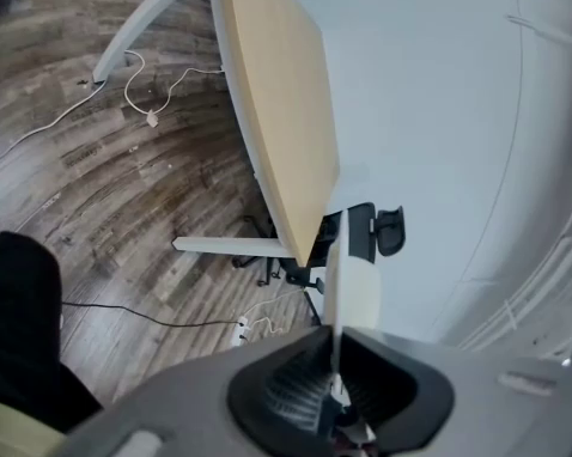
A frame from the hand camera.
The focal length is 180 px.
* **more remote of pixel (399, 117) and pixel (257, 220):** Pixel (257, 220).
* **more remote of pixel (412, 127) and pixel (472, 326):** Pixel (472, 326).
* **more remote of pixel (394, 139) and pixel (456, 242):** Pixel (456, 242).
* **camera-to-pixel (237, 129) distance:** 1.4 m.
